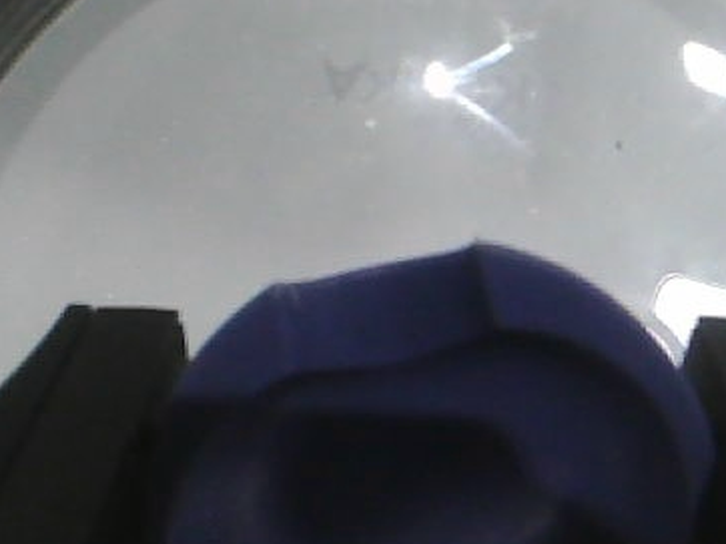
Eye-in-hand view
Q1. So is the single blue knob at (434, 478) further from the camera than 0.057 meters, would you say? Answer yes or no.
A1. yes

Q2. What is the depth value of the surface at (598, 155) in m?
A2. About 0.165 meters.

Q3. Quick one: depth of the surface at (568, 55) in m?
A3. It's roughly 0.160 meters from the lens.

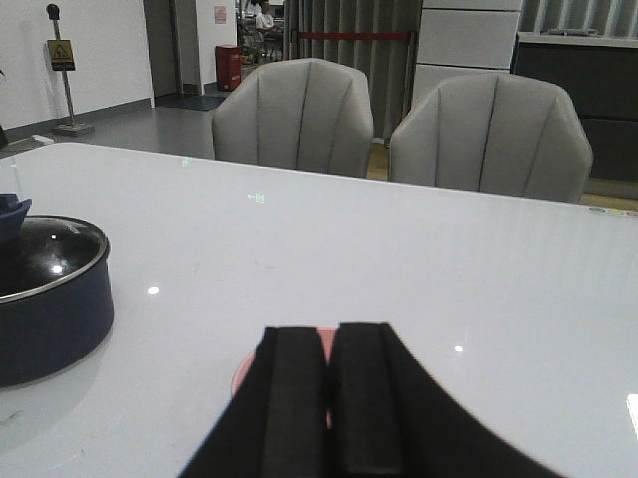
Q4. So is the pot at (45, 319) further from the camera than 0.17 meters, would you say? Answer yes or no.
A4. yes

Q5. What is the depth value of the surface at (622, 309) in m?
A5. About 0.558 meters.

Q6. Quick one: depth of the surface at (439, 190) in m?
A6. It's roughly 0.905 meters from the lens.

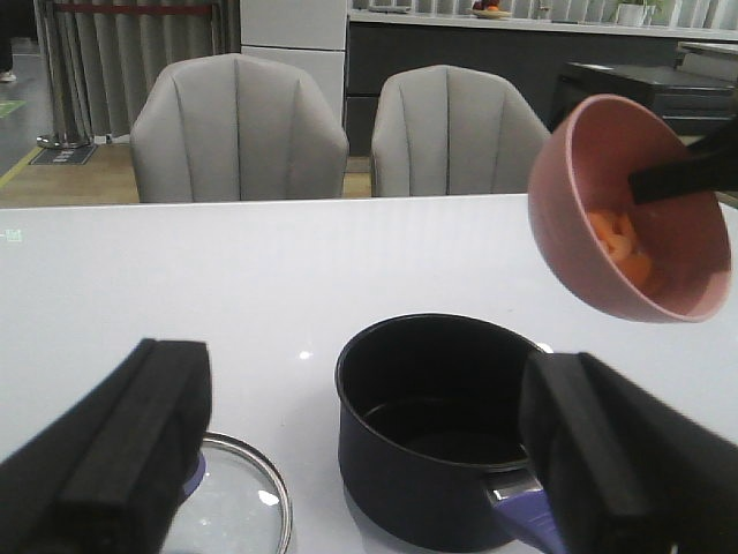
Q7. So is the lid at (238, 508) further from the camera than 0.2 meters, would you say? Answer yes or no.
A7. yes

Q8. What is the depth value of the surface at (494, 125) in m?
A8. About 1.412 meters.

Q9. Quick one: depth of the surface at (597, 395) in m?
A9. It's roughly 0.093 meters from the lens.

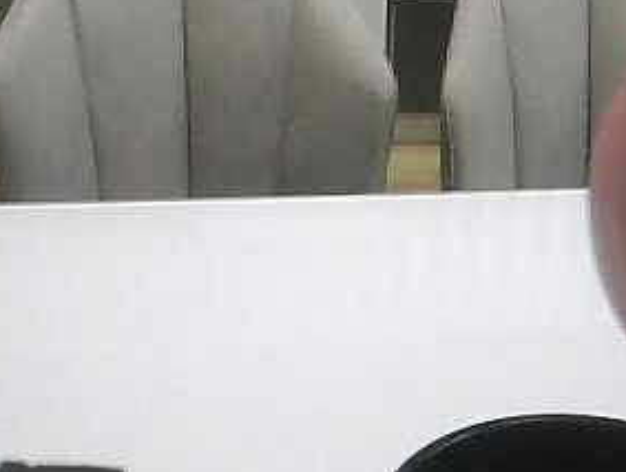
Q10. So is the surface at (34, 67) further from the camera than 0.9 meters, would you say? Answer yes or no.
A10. yes

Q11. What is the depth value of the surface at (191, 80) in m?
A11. About 1.368 meters.

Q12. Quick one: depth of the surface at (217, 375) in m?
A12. It's roughly 0.669 meters from the lens.

